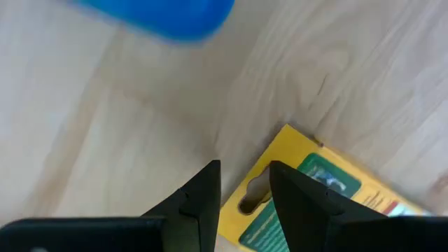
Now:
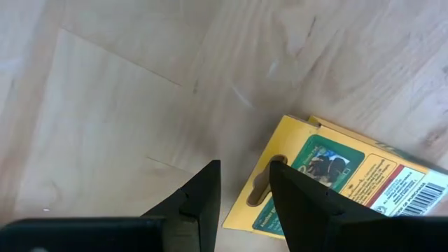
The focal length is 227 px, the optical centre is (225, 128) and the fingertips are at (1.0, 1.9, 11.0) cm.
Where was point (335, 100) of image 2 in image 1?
[346, 146]
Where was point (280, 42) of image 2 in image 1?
[294, 95]
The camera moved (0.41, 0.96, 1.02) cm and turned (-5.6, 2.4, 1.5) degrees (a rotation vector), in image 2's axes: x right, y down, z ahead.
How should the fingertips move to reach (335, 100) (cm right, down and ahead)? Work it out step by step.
Same point in image 1: (346, 146)
Lens distortion: small
Corrected for the turn = (346, 146) rotated by (5.6, -2.4, -1.5) degrees = (334, 121)
Parallax in y = 121 - 100 = 21 px
Pixels from centre = 121 - 128 = -7 px
Depth = (focal length * move down - pixels from centre * move ahead) / parallax = (227 * 0.96 - (-7) * 1.02) / 21 = (217.92 - (-7.14)) / 21 = 225.06 / 21 = 10.7 cm
Right of the camera = (x - centre x) * depth / focal length = (335 - 225) * 10.7 / 227 = 5.2 cm
Down from the camera = (y - centre y) * depth / focal length = (100 - 128) * 10.7 / 227 = -1.3 cm
From the fingertips = (right, down, depth) - fingertips = (5.2, -1.3, 10.7) - (1.0, 1.9, 11.0) = (4.2, -3.2, -0.3) cm
Between the fingers? no
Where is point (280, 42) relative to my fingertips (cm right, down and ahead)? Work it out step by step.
Same point in image 1: (294, 95)
Lens distortion: small
Corrected for the turn = (294, 95) rotated by (5.6, -2.4, -1.5) degrees = (284, 71)
Parallax in y = 71 - 42 = 29 px
Pixels from centre = 71 - 128 = -57 px
Depth = (focal length * move down - pixels from centre * move ahead) / parallax = (227 * 0.96 - (-57) * 1.02) / 29 = (217.92 - (-58.14)) / 29 = 276.06 / 29 = 9.5 cm
Right of the camera = (x - centre x) * depth / focal length = (280 - 225) * 9.5 / 227 = 2.3 cm
Down from the camera = (y - centre y) * depth / focal length = (42 - 128) * 9.5 / 227 = -3.6 cm
From the fingertips = (right, down, depth) - fingertips = (2.3, -3.6, 9.5) - (1.0, 1.9, 11.0) = (1.3, -5.5, -1.5) cm
Between the fingers? no
